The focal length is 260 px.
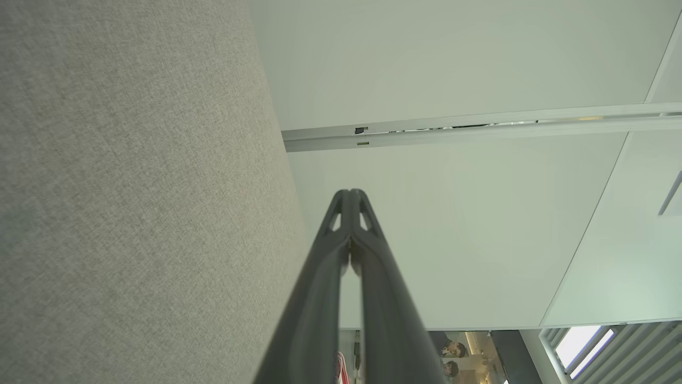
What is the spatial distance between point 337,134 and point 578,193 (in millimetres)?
736

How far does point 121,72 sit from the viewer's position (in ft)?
0.49

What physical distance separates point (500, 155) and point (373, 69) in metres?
0.41

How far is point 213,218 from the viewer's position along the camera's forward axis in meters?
0.23

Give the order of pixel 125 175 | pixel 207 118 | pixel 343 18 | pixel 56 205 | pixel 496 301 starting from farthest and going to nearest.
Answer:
pixel 496 301, pixel 343 18, pixel 207 118, pixel 125 175, pixel 56 205

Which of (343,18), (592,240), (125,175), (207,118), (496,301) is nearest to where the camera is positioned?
(125,175)

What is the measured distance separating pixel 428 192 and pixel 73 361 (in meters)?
0.78

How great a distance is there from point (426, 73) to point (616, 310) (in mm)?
1244

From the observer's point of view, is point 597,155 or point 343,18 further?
point 597,155

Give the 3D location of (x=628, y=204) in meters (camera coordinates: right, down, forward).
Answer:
(0.864, 0.068, 0.731)

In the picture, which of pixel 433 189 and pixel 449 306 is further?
pixel 449 306

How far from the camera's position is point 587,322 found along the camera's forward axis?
1012mm

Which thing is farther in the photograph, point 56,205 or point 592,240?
point 592,240

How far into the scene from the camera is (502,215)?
2.594 feet

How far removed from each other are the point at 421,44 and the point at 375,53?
0.346 feet

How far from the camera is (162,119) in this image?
6.98 inches

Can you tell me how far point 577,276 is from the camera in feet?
2.94

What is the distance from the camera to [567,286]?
3.031 ft

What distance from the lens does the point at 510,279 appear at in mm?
936

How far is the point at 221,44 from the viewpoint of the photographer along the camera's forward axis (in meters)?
0.25

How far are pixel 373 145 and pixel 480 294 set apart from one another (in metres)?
0.75

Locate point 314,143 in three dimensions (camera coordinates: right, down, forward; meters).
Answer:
(-0.076, -0.114, 0.754)

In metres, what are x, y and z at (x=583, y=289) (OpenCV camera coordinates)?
(0.914, 0.407, 0.928)
